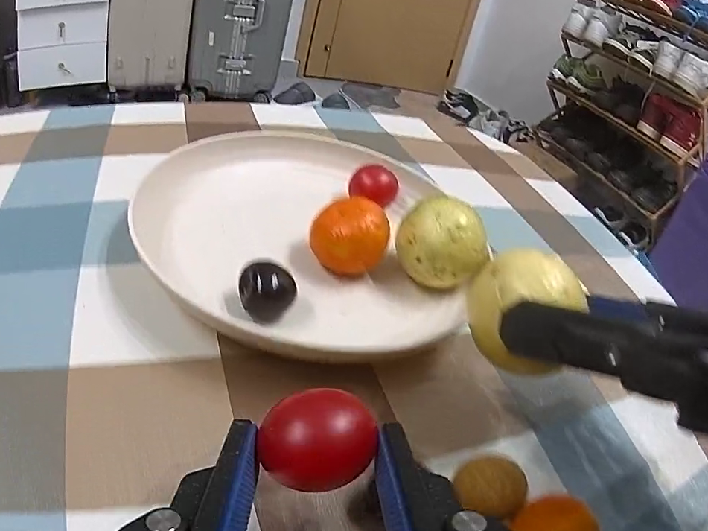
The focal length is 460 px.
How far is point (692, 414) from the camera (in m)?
0.084
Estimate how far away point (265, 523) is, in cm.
14.3
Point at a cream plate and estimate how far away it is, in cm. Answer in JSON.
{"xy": [196, 221], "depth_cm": 24.7}
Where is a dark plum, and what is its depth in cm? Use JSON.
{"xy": [266, 292], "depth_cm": 19.1}
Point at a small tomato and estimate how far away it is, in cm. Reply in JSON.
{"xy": [374, 184], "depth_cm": 27.5}
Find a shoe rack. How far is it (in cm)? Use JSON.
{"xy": [642, 94], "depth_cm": 115.3}
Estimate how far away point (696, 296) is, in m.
1.038
